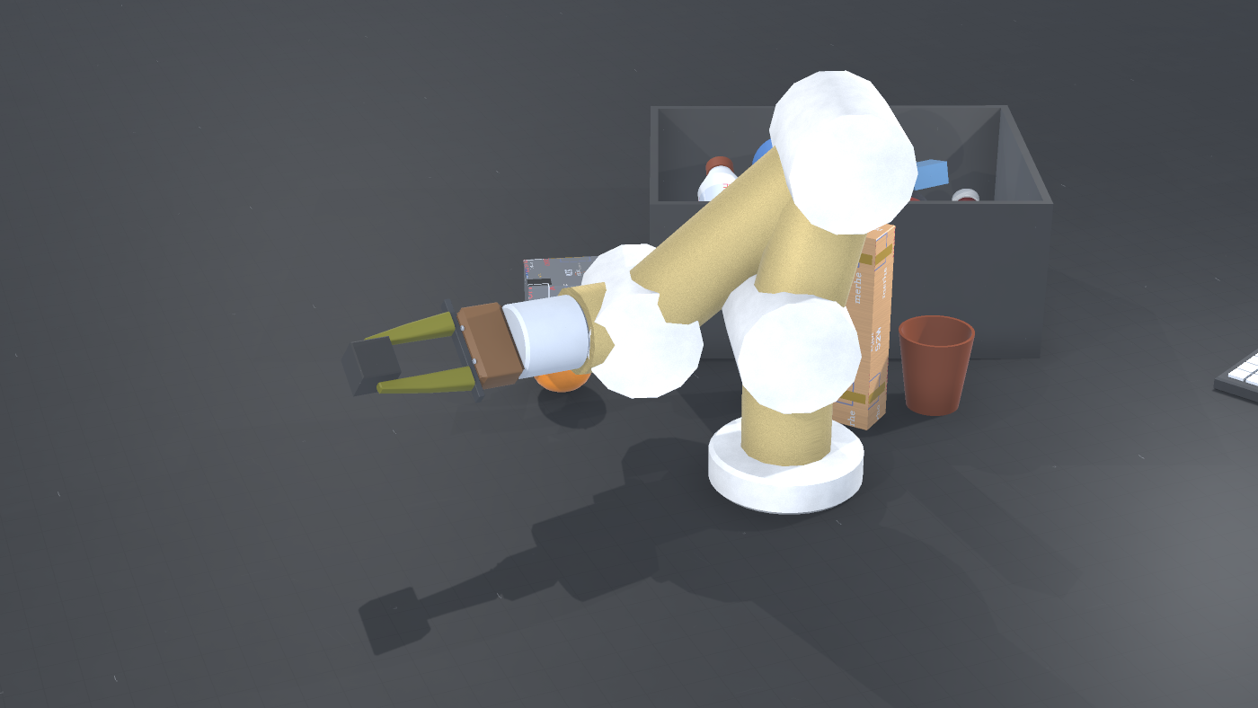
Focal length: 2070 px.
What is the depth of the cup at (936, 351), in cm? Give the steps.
Actual size ≈ 10.1 cm
Endpoints: (936, 315), (936, 415)
Apparent size = 415 − 315 = 100 px
Distance = focal length × actual size / apparent size = 2070 × 10.1 / 100 = 209.1 cm
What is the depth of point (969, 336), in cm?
200.8
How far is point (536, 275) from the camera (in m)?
2.171
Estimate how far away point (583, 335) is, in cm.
188.0
